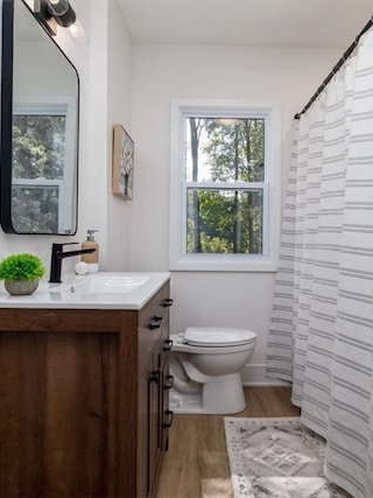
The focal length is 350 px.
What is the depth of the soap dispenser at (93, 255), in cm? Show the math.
Edge pixels: (90, 229), (90, 272)
True size ≈ 22.5 cm
Size in pixels = 272 - 229 = 43 px
Distance from the camera = focal length * true size / size in pixels = 350 * 22.5 / 43 = 183.1 cm
